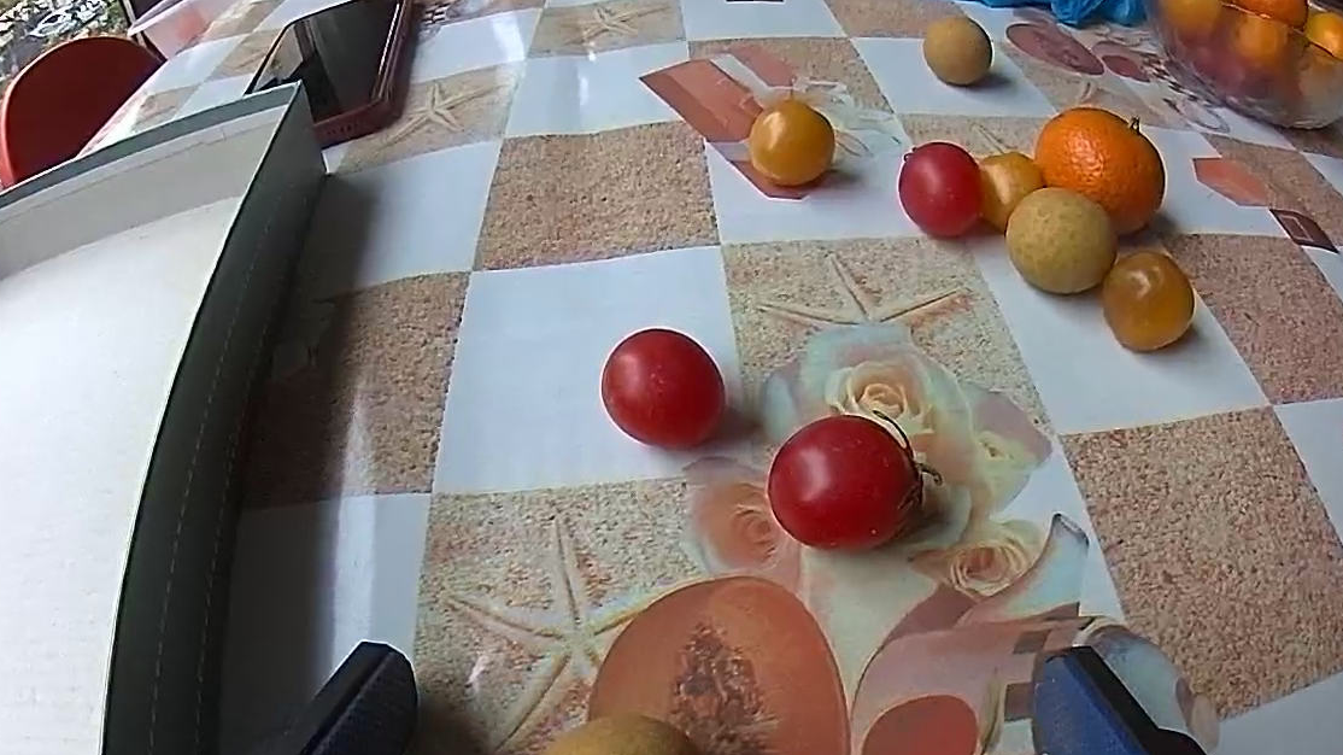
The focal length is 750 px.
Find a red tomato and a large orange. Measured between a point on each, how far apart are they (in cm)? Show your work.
Red tomato: at (664, 393), depth ≈ 13.2 cm
Large orange: at (1092, 154), depth ≈ 16.4 cm
Gap across the image ≈ 12.3 cm
Depth gap = 16.4 - 13.2 = 3.2 cm
Distance = sqrt(gap across the image^2 + depth gap^2) = sqrt(12.3^2 + 3.2^2) = 12.7 cm
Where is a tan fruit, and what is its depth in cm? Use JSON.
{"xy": [1060, 235], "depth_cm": 15.2}
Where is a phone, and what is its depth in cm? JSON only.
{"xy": [342, 51], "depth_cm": 26.7}
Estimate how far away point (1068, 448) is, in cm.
14.2
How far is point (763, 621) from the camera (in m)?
0.122
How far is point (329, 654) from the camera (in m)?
0.117
